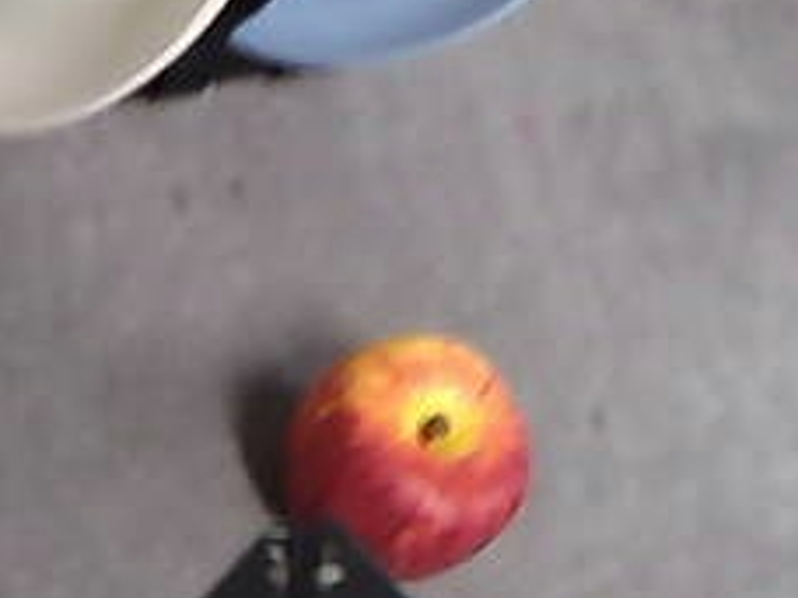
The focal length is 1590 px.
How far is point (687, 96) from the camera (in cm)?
72.8
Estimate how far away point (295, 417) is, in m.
0.481
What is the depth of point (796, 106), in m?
0.773
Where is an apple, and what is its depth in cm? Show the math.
Location: (404, 449)
Opposite edges: (310, 391), (517, 509)
Size in the image = √((517 - 310)² + (509 - 391)²) = 238 px
Physical size ≈ 7.0 cm
Distance from the camera = focal length × physical size / size in the image = 1590 × 7.0 / 238 = 46.8 cm
